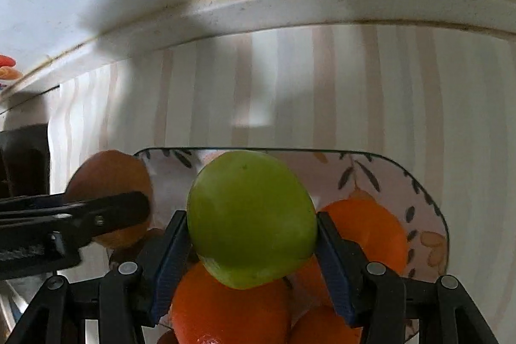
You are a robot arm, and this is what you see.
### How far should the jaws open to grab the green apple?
About 5.0 centimeters

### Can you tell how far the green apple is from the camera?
About 9.2 centimeters

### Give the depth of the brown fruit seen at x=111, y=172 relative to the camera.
About 14.9 centimeters

